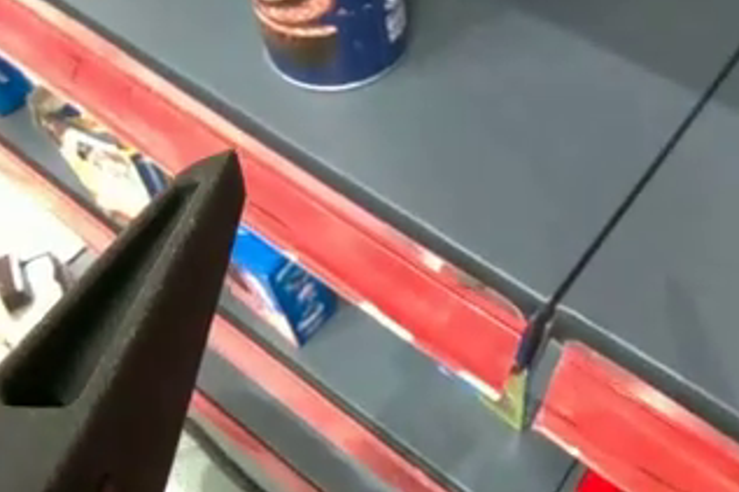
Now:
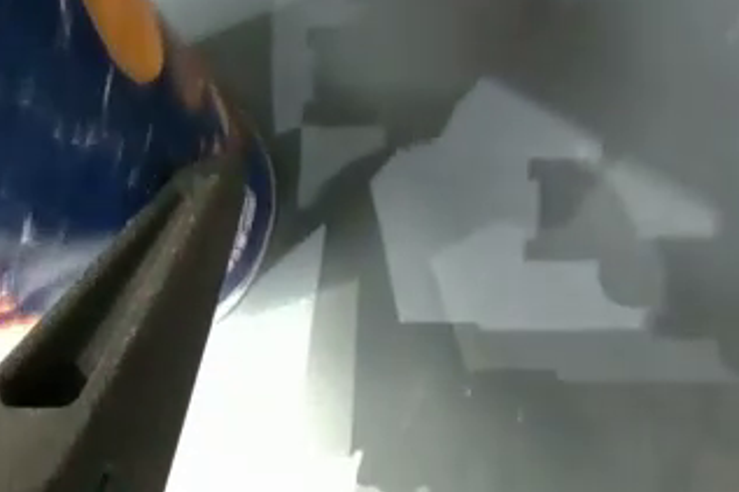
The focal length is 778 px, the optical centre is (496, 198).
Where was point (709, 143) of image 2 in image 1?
[593, 11]
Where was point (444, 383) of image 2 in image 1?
[438, 97]
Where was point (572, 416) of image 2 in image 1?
[503, 113]
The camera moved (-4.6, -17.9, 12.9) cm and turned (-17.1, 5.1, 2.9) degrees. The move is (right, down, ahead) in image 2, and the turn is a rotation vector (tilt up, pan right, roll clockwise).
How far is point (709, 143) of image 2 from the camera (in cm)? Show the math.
Same point in image 1: (593, 11)
Lens distortion: small
With the camera's turn undone = (593, 11) rotated by (17.1, -5.1, -2.9) degrees = (514, -264)
Shift in y = -264 - 143 = -407 px
Pixels from centre = -264 - 198 = -462 px
Depth = (focal length × move down - pixels from centre × move ahead) / shift = (778 × (-17.9) - (-462) × 12.9) / (-407) = (-13926.2 - (-5959.8)) / (-407) = -7966.4 / (-407) = 19.6 cm
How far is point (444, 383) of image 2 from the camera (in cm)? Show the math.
Same point in image 1: (438, 97)
Lens distortion: small
With the camera's turn undone = (438, 97) rotated by (17.1, -5.1, -2.9) degrees = (347, -154)
Shift in y = -154 - 383 = -537 px
Pixels from centre = -154 - 198 = -352 px
Depth = (focal length × move down - pixels from centre × move ahead) / shift = (778 × (-17.9) - (-352) × 12.9) / (-537) = (-13926.2 - (-4540.8)) / (-537) = -9385.4 / (-537) = 17.5 cm
